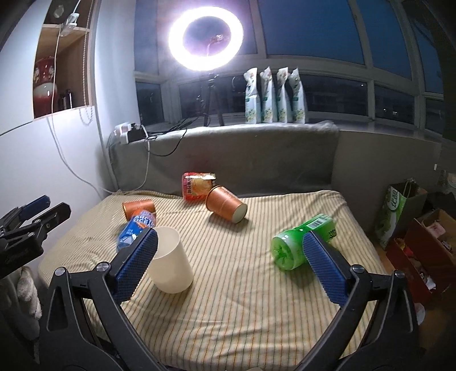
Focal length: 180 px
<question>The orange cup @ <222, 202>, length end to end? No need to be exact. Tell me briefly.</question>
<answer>The span of the orange cup @ <222, 202> along its longest direction is 0.10 metres.</answer>
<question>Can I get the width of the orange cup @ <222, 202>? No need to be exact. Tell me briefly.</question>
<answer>The span of the orange cup @ <222, 202> from edge to edge is 0.06 metres.</answer>
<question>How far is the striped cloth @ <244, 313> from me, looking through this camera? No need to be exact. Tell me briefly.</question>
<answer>The striped cloth @ <244, 313> lies at roughly 0.20 metres from the camera.</answer>
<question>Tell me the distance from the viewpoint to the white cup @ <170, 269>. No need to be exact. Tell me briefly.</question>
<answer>The camera is separated from the white cup @ <170, 269> by 0.21 metres.</answer>
